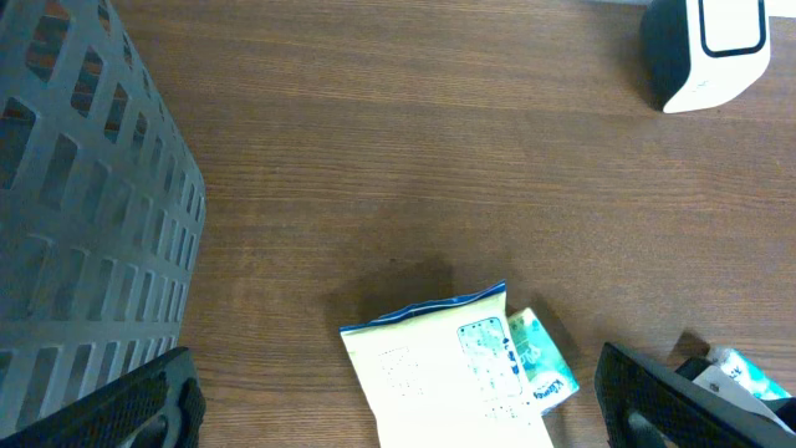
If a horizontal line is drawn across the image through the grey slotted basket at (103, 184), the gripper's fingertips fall below it.
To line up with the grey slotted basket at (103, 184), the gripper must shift left.
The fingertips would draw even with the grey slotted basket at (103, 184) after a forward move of 10.5 centimetres.
